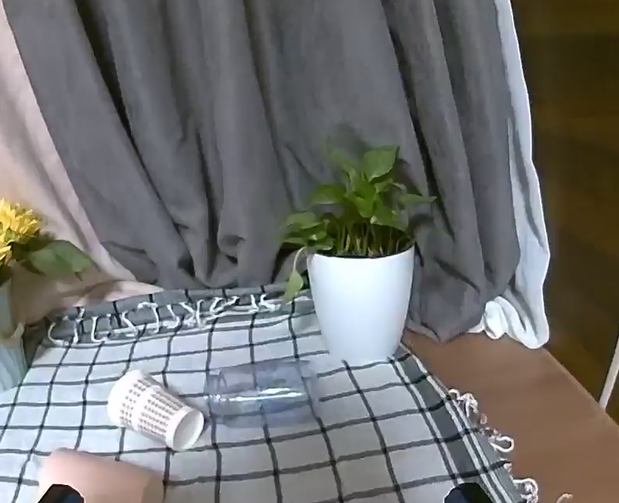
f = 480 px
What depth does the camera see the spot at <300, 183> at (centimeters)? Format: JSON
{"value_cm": 74.7}
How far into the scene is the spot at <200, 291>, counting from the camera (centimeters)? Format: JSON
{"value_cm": 77.1}
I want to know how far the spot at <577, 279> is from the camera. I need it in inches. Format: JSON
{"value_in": 22.4}
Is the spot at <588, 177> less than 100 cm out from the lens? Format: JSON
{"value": true}
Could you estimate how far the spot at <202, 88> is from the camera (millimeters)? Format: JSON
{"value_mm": 665}
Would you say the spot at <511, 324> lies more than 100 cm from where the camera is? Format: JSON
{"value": false}
